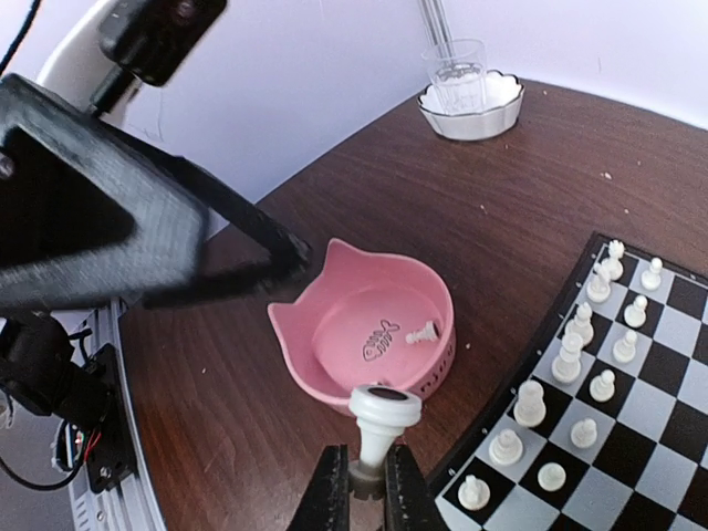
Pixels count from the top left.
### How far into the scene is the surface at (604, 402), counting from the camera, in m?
0.183 m

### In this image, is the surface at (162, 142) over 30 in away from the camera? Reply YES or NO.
NO

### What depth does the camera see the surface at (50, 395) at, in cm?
25.2 cm

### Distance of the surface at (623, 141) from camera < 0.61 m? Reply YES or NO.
YES

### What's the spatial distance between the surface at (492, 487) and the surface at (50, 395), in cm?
37.2 cm

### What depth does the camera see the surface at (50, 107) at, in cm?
6.3 cm

